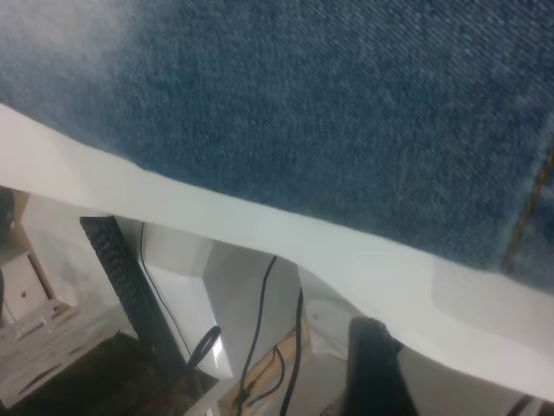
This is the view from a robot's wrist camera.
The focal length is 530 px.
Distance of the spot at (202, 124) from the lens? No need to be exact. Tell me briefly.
It's 162 mm away.

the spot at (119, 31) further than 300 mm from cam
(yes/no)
No

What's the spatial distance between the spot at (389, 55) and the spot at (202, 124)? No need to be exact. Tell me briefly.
Around 66 mm.

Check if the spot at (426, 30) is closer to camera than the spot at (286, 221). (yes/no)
Yes

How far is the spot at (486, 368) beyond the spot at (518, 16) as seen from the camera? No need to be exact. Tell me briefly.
By about 45 mm.

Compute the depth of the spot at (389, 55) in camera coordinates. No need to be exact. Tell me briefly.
It's roughly 116 mm from the lens.

